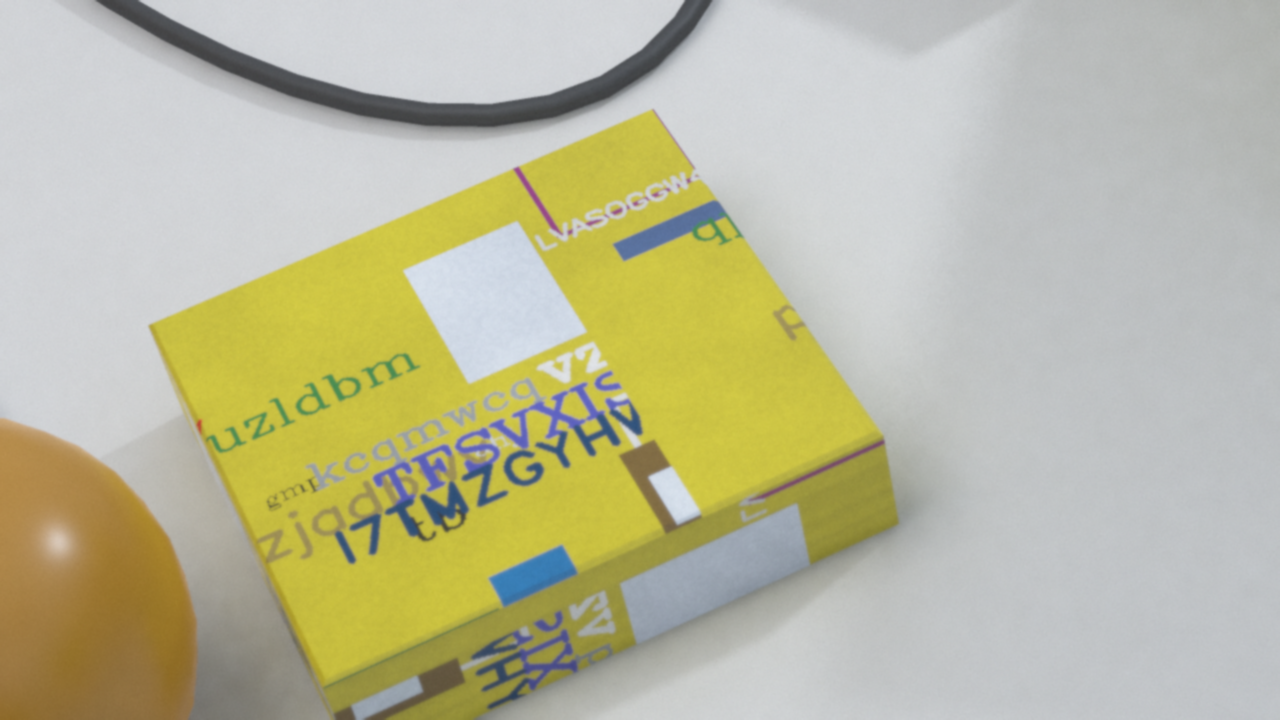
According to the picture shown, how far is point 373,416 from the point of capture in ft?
1.648

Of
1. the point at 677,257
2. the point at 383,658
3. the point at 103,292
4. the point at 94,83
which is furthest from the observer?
the point at 94,83

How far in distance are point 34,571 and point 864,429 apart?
0.401 ft

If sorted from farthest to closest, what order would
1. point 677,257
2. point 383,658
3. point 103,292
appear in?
point 103,292 → point 677,257 → point 383,658

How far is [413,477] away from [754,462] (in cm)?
5.1

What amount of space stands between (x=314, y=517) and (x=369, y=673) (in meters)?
0.031

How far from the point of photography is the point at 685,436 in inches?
19.23

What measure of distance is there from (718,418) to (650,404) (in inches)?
0.44

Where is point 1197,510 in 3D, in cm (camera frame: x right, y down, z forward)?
(8.3, 2.2, 49.1)

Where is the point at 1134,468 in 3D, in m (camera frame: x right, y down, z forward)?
(0.075, 0.016, 0.498)

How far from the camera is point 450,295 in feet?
1.698

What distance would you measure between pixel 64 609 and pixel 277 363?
0.080 m

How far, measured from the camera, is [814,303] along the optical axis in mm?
533

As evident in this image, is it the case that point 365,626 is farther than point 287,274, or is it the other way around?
point 287,274

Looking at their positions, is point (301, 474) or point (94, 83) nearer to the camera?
point (301, 474)

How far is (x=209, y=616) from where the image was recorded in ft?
1.672

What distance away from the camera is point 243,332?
0.520m

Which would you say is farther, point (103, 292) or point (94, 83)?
point (94, 83)

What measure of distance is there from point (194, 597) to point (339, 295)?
53mm

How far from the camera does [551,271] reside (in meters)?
0.517

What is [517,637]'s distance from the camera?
47.8 cm

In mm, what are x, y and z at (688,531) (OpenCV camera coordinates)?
(7, 25, 479)

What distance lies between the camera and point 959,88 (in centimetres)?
56.2
